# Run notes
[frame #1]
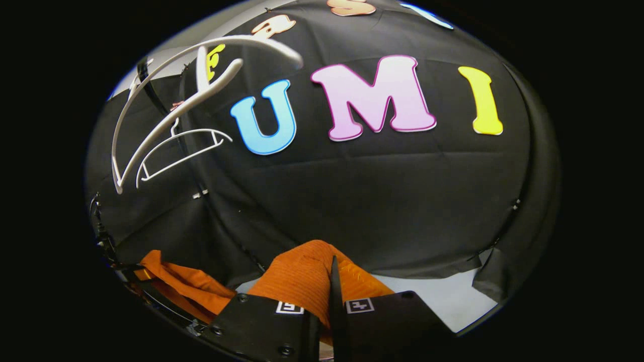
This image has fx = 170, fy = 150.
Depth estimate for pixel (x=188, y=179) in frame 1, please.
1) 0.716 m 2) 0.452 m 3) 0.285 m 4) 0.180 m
1

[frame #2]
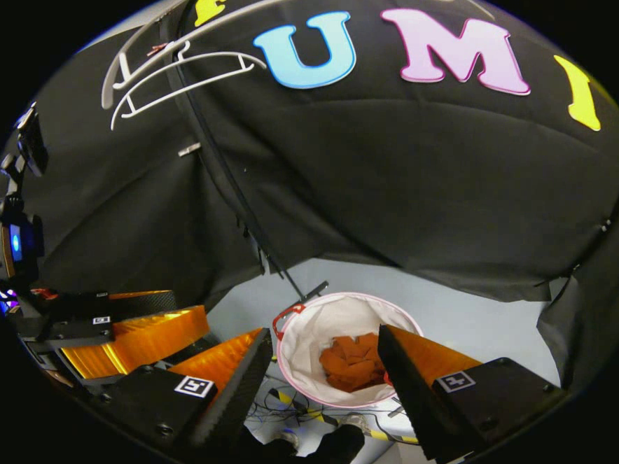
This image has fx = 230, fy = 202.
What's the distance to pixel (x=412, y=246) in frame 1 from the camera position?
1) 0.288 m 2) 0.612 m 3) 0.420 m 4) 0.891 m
2

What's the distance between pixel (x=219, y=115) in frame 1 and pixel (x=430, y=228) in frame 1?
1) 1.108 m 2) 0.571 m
1

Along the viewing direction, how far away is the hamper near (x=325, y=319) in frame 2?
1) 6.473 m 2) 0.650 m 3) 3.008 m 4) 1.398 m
2

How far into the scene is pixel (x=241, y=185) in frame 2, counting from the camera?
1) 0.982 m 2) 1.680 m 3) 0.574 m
1

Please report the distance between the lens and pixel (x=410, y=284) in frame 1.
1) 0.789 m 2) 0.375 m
1

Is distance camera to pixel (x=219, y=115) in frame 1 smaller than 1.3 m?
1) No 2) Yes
2

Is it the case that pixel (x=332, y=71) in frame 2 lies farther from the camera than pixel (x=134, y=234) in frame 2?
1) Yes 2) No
2

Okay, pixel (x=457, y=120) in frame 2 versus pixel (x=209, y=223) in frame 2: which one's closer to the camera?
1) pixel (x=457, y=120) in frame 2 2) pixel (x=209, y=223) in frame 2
1

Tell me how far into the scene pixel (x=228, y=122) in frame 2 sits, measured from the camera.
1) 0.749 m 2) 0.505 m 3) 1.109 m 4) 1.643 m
1

